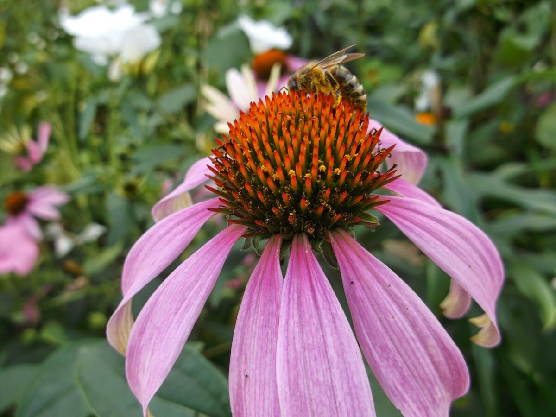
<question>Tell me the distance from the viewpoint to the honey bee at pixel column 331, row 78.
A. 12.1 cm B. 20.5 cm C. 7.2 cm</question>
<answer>A</answer>
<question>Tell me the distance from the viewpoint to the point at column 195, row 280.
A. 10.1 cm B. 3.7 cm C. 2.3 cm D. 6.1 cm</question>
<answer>A</answer>
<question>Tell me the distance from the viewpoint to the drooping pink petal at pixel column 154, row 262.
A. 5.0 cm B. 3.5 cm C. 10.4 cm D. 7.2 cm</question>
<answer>C</answer>
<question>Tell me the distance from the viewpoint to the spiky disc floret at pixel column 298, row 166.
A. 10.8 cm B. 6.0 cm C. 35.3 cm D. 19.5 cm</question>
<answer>A</answer>
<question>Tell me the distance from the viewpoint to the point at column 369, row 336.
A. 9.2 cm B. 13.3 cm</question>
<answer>A</answer>
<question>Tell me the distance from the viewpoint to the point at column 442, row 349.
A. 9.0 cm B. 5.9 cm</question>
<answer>A</answer>
